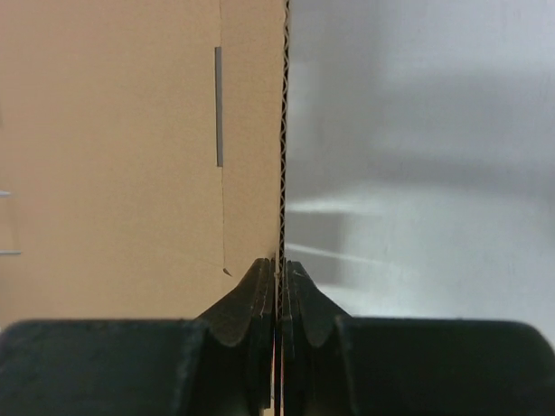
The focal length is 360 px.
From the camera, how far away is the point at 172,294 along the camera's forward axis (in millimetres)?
291

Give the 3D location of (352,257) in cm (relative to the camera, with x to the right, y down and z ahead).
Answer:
(5.2, 3.4, 24.7)

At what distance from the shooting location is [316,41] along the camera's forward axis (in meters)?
0.217

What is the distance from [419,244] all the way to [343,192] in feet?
0.195

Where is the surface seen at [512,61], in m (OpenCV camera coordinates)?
(0.127, -0.079, 0.189)

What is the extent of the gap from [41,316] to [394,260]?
35.7 centimetres

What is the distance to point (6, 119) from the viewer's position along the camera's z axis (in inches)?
12.23

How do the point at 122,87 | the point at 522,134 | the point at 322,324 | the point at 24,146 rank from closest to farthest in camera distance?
the point at 322,324 → the point at 522,134 → the point at 122,87 → the point at 24,146

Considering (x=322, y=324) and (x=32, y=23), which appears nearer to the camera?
(x=322, y=324)

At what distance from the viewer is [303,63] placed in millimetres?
223

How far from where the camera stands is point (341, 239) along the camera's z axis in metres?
0.246

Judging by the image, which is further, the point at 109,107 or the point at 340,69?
the point at 109,107

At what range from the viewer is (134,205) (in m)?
0.283

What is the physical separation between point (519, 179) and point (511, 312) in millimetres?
86

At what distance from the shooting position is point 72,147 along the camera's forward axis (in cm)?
29.2

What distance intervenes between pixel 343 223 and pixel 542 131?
12.4 cm

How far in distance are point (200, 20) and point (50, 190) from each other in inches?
8.16

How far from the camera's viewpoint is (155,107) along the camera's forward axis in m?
0.252

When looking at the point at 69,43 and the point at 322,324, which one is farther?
the point at 69,43

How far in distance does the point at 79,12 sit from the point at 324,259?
253 millimetres

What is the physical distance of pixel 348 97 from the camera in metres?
0.220

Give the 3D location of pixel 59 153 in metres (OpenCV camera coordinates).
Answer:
(-0.185, -0.046, 0.299)

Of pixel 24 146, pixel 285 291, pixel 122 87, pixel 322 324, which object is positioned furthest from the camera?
pixel 24 146
